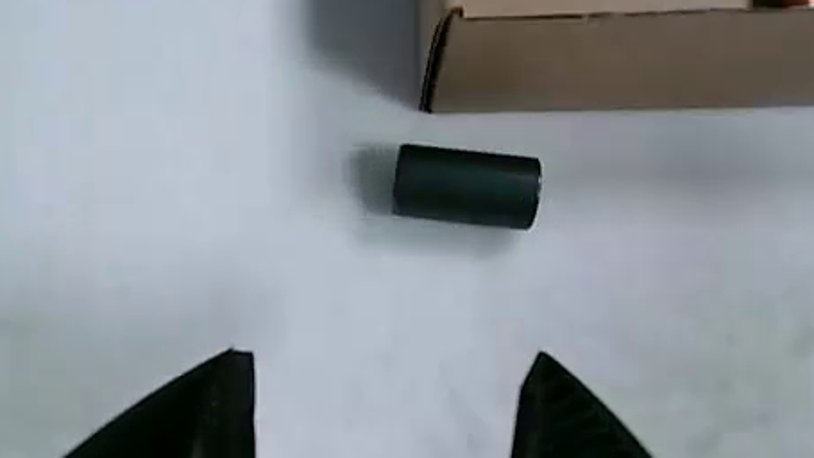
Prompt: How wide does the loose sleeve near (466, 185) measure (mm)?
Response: Approx. 18mm.

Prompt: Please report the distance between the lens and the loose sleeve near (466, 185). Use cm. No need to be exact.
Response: Approx. 20cm.

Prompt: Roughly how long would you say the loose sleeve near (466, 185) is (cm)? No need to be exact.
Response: Approx. 4cm.

